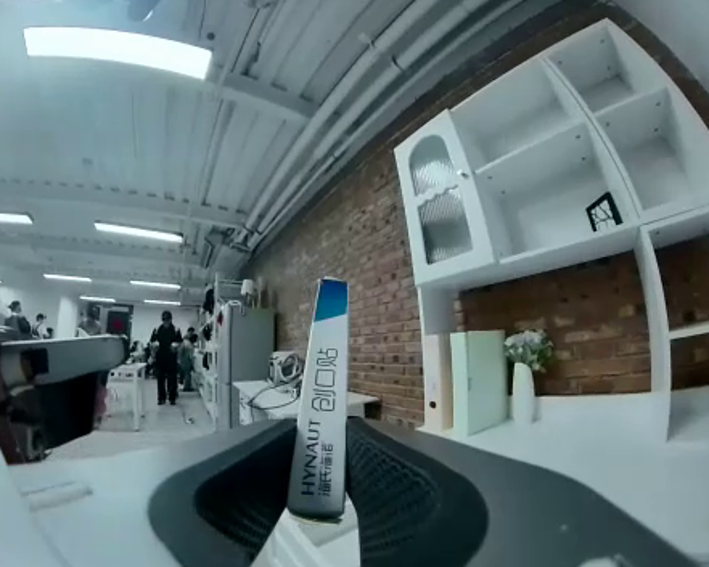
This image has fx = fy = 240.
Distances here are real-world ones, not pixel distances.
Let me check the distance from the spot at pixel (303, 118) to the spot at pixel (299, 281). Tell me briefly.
Straight line: 1.51 m.

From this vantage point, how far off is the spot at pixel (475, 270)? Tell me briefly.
Somewhere near 0.77 m.

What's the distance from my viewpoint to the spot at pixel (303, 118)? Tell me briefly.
Close to 1.70 m.

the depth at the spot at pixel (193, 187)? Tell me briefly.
Roughly 2.54 m.

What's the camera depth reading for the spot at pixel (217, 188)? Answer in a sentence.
Its depth is about 2.66 m.

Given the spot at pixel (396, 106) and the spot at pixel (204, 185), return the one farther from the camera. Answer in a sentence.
The spot at pixel (204, 185) sits farther back.

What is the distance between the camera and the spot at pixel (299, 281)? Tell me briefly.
Estimated at 2.46 m.

